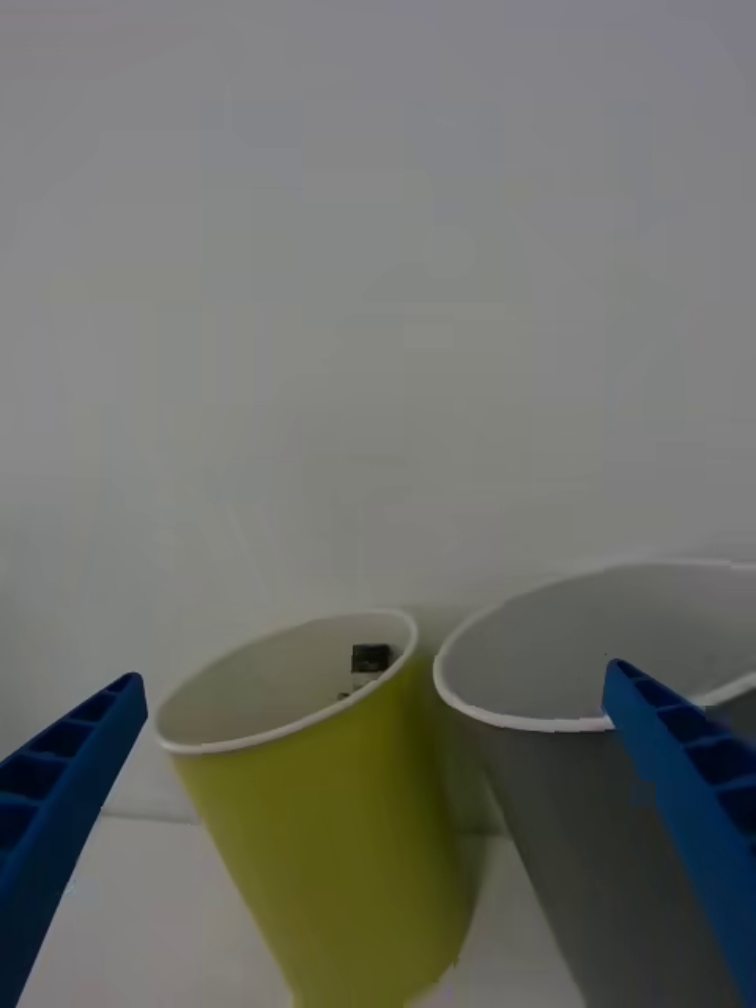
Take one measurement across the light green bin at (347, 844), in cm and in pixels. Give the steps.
Physical size ≈ 26.8 cm
Edge pixels: (264, 638), (439, 976)
Apparent size = sqrt((439 - 264)^2 + (976 - 638)^2) = 381 px
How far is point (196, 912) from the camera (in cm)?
56.0
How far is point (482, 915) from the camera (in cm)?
45.8
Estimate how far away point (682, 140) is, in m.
0.357
